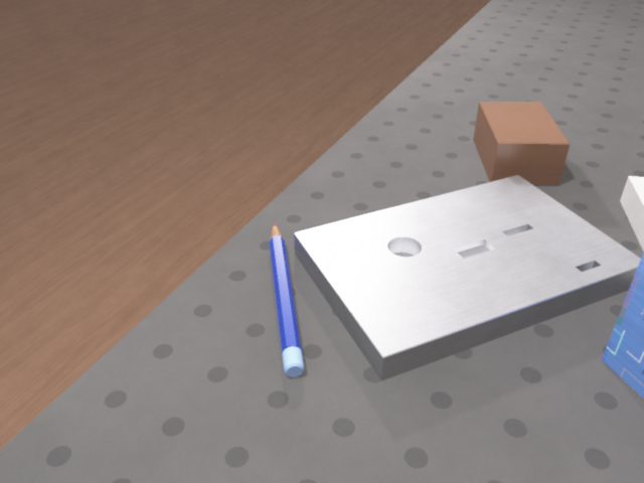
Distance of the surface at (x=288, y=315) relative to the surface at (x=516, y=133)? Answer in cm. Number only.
23.2
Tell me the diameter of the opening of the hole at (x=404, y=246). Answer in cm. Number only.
2.0
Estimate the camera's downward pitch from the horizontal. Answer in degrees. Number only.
36
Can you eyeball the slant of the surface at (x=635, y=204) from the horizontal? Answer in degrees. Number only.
90
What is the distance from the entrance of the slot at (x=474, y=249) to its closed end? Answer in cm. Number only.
0.4
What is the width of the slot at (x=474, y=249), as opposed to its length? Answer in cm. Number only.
1.0
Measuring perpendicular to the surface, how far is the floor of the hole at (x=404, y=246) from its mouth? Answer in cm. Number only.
1.2
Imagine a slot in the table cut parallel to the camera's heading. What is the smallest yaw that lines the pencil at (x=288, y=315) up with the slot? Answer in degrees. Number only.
8
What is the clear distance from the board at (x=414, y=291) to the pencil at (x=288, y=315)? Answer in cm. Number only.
0.5
